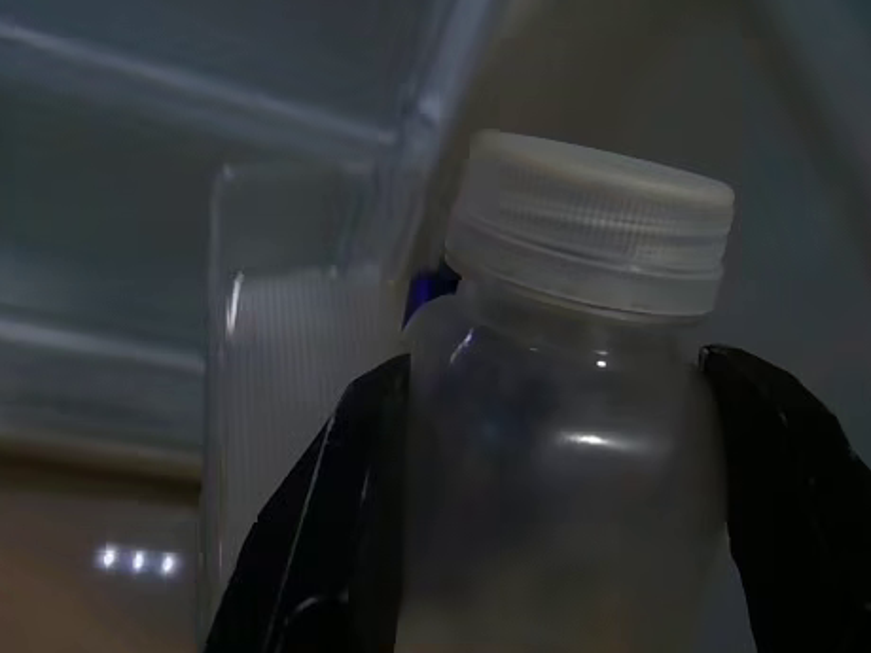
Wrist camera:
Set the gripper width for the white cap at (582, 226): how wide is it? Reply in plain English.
The real-world width of the white cap at (582, 226) is close to 0.7 inches.
